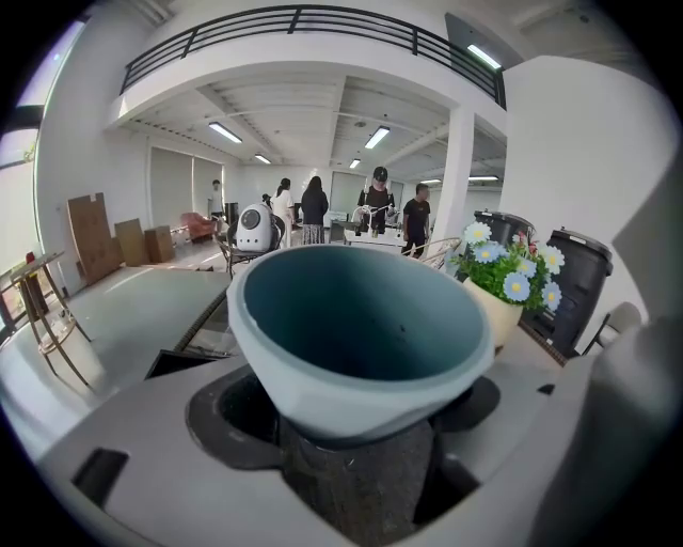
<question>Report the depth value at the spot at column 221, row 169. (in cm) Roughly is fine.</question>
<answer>The camera is 377 centimetres from the spot at column 221, row 169.</answer>
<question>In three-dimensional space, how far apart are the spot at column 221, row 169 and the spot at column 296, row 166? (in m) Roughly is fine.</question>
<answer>Around 2.39 metres.</answer>
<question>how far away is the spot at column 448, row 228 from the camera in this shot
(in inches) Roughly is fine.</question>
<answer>About 69 inches.</answer>
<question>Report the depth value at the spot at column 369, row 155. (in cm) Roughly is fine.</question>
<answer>Maybe 409 centimetres.</answer>
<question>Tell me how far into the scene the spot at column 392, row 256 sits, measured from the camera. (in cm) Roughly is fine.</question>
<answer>I'd estimate 12 centimetres.</answer>
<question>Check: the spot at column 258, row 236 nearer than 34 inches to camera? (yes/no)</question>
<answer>No</answer>
